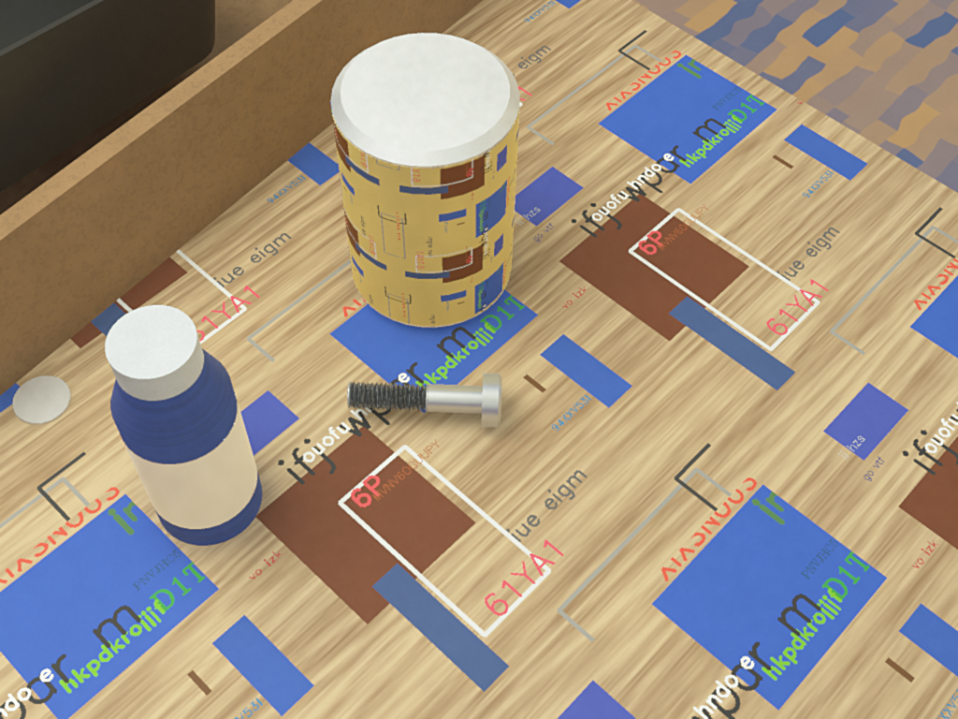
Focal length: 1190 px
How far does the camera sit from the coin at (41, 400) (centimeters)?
Maybe 50.6 cm.
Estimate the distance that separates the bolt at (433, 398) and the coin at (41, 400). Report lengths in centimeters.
Looks like 16.8 cm.
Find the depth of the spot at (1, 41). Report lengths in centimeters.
About 56.8 cm from the camera.
